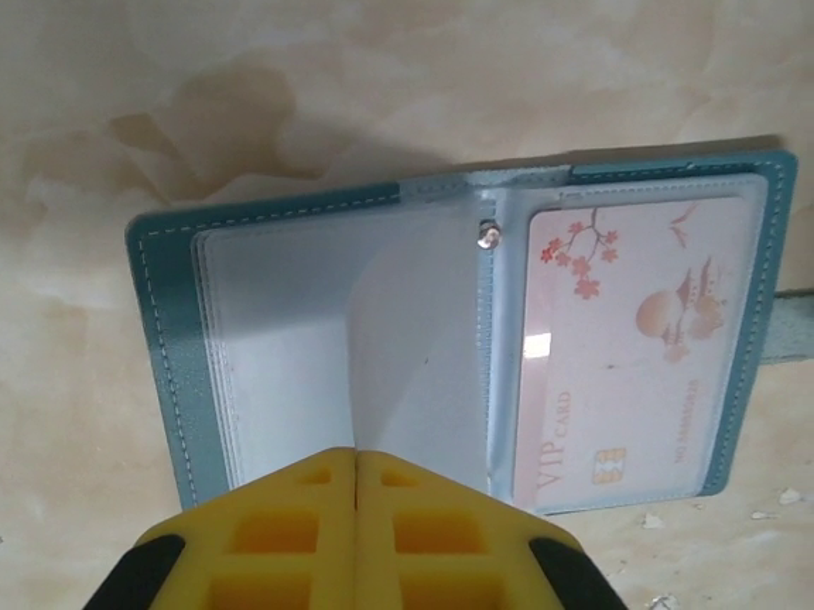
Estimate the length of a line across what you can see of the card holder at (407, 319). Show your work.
Actual span ≈ 16.2 cm
Edges: (154, 365), (765, 325)
Span in the image = sqrt((765 - 154)^2 + (365 - 325)^2) = 612 px
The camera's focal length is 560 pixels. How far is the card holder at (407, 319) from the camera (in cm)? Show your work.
Distance from the camera = focal length * actual span / span in the image = 560 * 16.2 / 612 = 14.8 cm
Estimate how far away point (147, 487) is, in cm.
15.2
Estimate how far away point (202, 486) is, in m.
0.15
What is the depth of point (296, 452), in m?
0.15
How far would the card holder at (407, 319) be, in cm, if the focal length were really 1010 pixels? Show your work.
Distance from the camera = focal length * actual span / span in the image = 1010 * 16.2 / 612 = 26.7 cm
